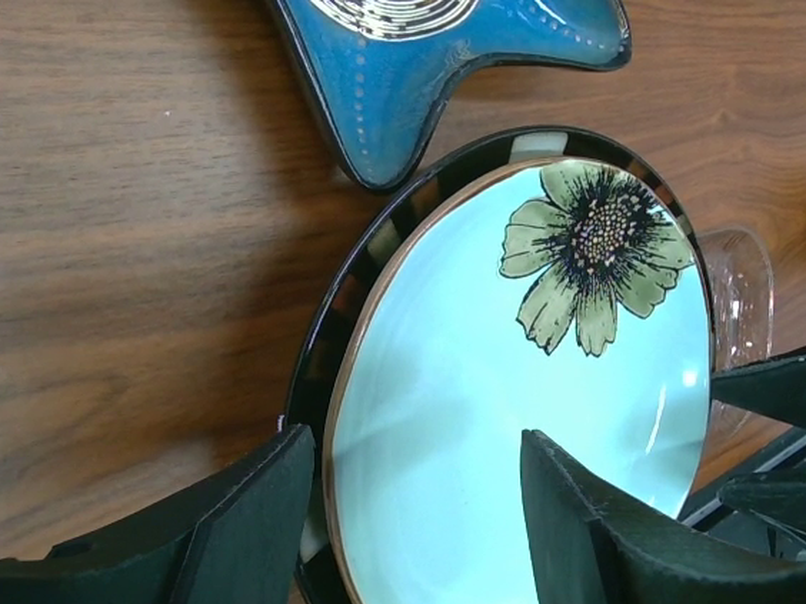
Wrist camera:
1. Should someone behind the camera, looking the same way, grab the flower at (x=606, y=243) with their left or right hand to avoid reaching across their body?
right
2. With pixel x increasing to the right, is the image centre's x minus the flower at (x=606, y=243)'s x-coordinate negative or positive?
negative
